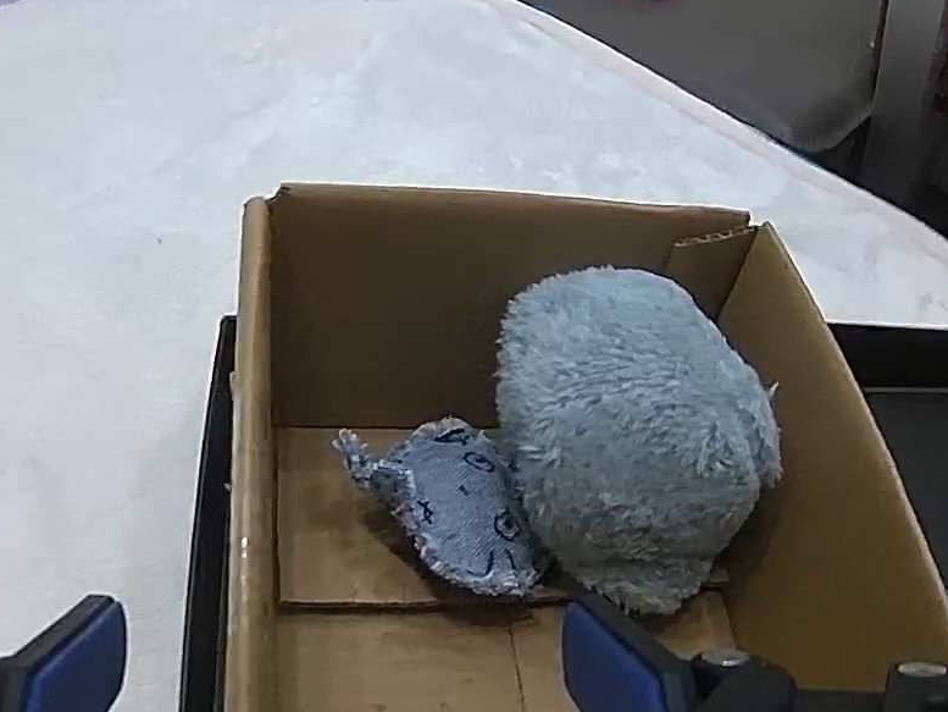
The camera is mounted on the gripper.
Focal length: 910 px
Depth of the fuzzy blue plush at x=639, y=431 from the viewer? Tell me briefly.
About 21.5 centimetres from the camera.
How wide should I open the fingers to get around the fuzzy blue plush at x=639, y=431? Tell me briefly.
I'd say 8.8 centimetres.
